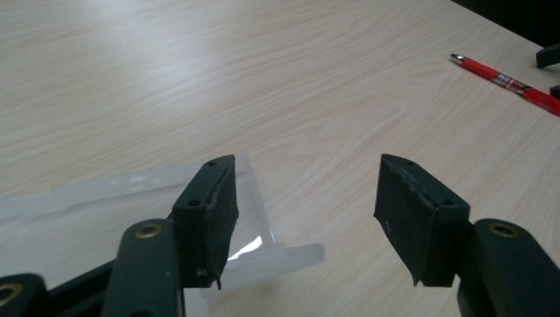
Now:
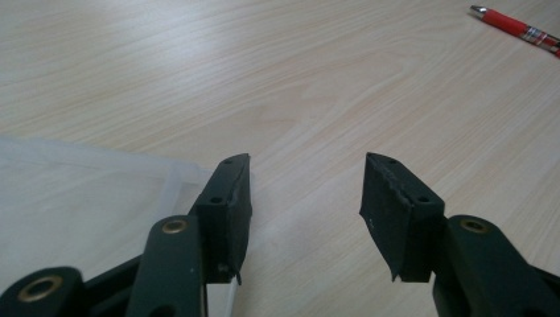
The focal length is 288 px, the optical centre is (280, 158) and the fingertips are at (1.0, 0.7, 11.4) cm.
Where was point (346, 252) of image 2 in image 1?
[367, 267]
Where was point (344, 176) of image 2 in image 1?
[360, 203]
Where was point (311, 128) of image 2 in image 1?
[329, 163]
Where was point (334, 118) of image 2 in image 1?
[347, 153]
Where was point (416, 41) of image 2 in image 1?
[408, 85]
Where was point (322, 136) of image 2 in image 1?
[339, 169]
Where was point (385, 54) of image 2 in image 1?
[383, 97]
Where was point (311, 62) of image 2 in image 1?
[323, 104]
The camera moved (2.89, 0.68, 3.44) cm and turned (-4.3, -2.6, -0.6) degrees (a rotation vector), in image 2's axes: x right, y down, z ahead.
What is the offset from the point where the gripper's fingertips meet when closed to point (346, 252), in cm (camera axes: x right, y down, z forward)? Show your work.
Same point in image 1: (367, 267)
Lens distortion: small
Without the rotation = (367, 267) rotated by (4.3, 2.6, 0.6) degrees = (378, 245)
Shift in x = 378 − 346 = 32 px
Pixels from centre = 378 − 280 = 98 px
Depth = (focal length × move right − pixels from centre × move ahead) ÷ shift = (288 × 2.89 − 98 × 3.44) ÷ 32 = (832.32 − 337.12) ÷ 32 = 495.2 ÷ 32 = 15.5 cm
Right of the camera = (x − centre x) × depth ÷ focal length = (346 − 280) × 15.5 ÷ 288 = 3.6 cm
Down from the camera = (y − centre y) × depth ÷ focal length = (252 − 158) × 15.5 ÷ 288 = 5.1 cm
Offset = (right, down, depth) − fingertips = (3.6, 5.1, 15.5) − (1.0, 0.7, 11.4) = (2.6, 4.4, 4.1) cm
Is that point where the fingertips would close? no
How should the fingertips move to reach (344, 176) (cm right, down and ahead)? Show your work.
Same point in image 1: (360, 203)
Lens distortion: small
Without the rotation = (360, 203) rotated by (4.3, 2.6, 0.6) degrees = (373, 182)
Shift in x = 373 − 344 = 29 px
Pixels from centre = 373 − 280 = 93 px
Depth = (focal length × move right − pixels from centre × move ahead) ÷ shift = (288 × 2.89 − 93 × 3.44) ÷ 29 = (832.32 − 319.92) ÷ 29 = 512.4 ÷ 29 = 17.7 cm
Right of the camera = (x − centre x) × depth ÷ focal length = (344 − 280) × 17.7 ÷ 288 = 3.9 cm
Down from the camera = (y − centre y) × depth ÷ focal length = (176 − 158) × 17.7 ÷ 288 = 1.1 cm
Offset = (right, down, depth) − fingertips = (3.9, 1.1, 17.7) − (1.0, 0.7, 11.4) = (2.9, 0.4, 6.3) cm
Is that point where the fingertips would close? no
